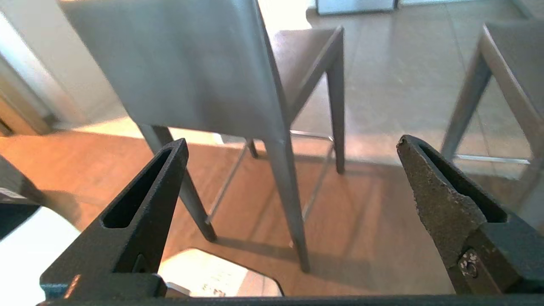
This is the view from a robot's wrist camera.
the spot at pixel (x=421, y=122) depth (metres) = 1.19
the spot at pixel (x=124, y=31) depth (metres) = 0.41
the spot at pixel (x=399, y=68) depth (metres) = 1.52
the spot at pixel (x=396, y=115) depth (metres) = 1.25
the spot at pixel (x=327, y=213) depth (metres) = 0.95
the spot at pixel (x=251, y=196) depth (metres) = 1.06
